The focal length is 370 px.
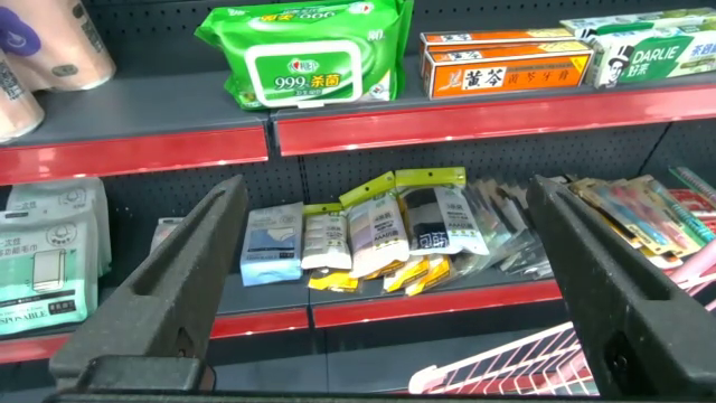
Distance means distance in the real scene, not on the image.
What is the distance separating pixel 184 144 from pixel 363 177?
497 mm

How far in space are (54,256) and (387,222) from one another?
0.649m

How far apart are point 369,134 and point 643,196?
90.4cm

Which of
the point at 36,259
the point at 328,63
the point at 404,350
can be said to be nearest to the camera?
the point at 328,63

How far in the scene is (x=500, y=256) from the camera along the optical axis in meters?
0.756

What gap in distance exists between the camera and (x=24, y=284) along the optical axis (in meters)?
0.693

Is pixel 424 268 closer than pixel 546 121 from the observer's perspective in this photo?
No

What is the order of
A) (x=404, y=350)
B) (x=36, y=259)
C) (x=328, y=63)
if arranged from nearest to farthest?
1. (x=328, y=63)
2. (x=36, y=259)
3. (x=404, y=350)

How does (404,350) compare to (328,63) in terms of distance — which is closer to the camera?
(328,63)

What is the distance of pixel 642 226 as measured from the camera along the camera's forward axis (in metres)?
0.861

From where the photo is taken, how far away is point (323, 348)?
3.453ft

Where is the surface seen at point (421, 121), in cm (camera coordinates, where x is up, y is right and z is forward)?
(9.4, 7.8, 43.6)

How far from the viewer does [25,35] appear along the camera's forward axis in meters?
0.438

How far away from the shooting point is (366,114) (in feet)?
1.398

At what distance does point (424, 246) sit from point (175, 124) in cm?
46.8

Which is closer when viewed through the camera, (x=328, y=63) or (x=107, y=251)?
(x=328, y=63)

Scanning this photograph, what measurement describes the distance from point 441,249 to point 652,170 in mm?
744

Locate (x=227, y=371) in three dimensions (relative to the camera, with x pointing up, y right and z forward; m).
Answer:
(-0.457, -0.342, 0.996)

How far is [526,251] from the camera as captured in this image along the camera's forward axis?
76.0cm

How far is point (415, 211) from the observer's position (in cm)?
76.8

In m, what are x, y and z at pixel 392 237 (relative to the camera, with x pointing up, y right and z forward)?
(-0.073, 0.074, 0.734)

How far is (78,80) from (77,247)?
384 millimetres

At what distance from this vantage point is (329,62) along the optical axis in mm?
379
